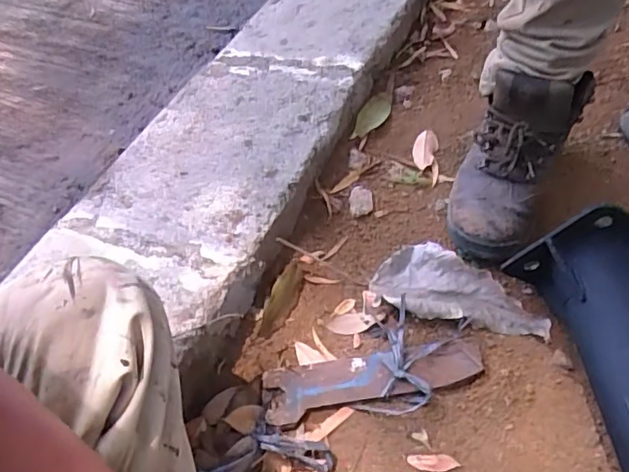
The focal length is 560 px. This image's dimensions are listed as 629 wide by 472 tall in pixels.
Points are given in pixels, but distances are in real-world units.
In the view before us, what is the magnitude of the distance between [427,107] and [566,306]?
15.90 inches

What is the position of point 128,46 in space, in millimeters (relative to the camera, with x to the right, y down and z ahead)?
(-353, -357, 1051)

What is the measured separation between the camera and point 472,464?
571 millimetres

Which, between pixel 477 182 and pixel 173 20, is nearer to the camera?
pixel 477 182

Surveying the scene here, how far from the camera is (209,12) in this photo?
1.076 metres

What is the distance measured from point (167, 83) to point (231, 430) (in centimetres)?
61.7

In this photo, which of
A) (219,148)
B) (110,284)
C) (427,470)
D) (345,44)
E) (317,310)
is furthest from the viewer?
(345,44)

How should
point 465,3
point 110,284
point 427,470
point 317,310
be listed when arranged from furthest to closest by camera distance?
point 465,3 → point 317,310 → point 427,470 → point 110,284

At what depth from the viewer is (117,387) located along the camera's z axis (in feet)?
1.240

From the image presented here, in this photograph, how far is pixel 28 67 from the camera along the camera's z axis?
100.5cm

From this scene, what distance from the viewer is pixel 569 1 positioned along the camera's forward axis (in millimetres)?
596

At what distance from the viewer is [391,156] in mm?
807

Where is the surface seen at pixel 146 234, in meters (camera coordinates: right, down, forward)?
(-0.202, -0.002, 0.662)

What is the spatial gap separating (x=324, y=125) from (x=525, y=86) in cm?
26.3

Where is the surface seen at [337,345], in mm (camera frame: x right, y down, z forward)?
(27, 131, 658)

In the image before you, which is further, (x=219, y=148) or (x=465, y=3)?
(x=465, y=3)

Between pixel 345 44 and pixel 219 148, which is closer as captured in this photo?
pixel 219 148

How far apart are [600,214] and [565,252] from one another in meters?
0.050

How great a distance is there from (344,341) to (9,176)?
1.861ft

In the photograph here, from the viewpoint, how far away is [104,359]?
0.385 meters

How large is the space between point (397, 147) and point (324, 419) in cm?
42.1

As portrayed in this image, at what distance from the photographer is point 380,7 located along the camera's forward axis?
3.075 feet

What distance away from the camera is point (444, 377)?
2.002 ft
